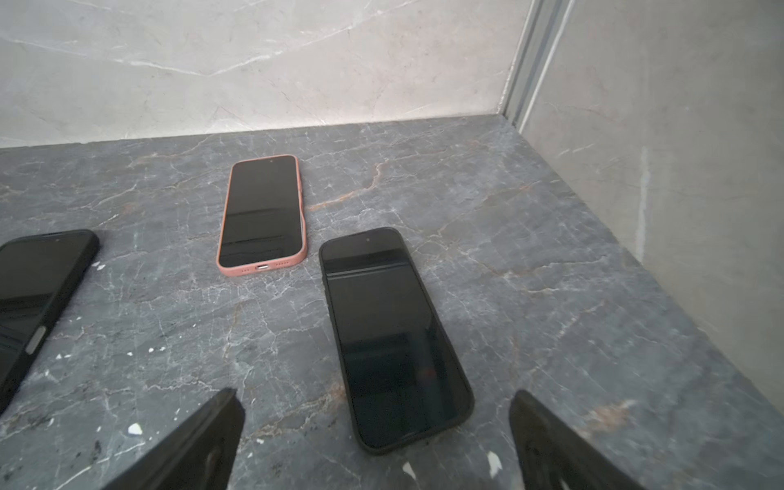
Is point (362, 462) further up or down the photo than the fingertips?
down
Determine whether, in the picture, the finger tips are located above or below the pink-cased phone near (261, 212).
below
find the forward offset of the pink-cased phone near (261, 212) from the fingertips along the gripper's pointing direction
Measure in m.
0.184
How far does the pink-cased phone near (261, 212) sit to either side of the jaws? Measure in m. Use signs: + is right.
-0.113
